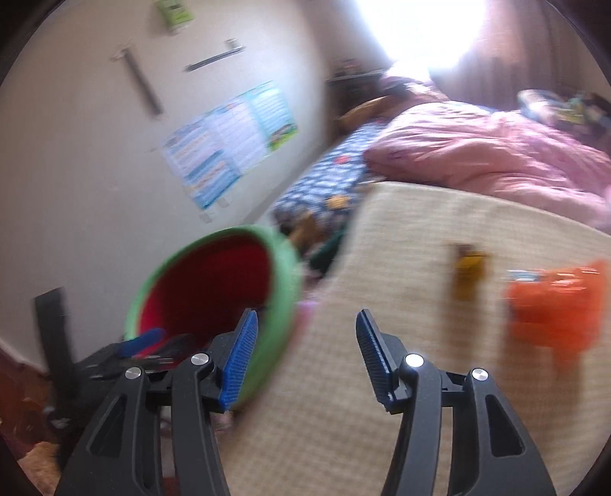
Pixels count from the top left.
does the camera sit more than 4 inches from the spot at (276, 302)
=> yes
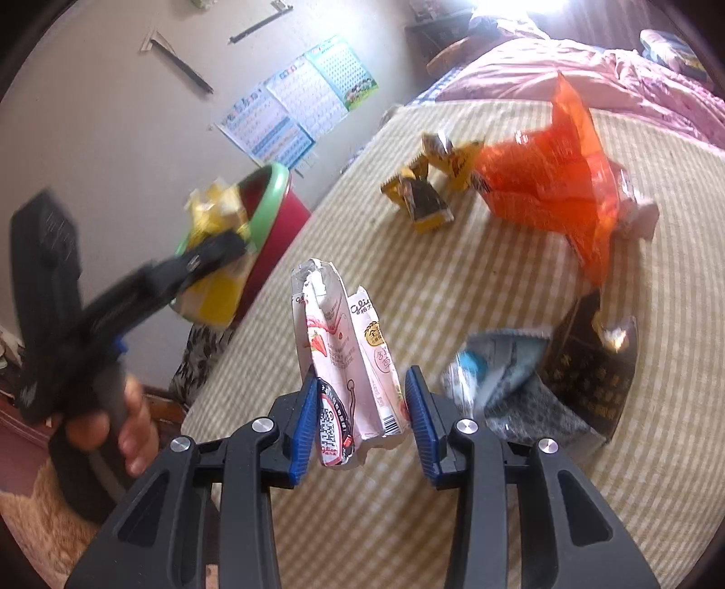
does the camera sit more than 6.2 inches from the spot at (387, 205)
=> yes
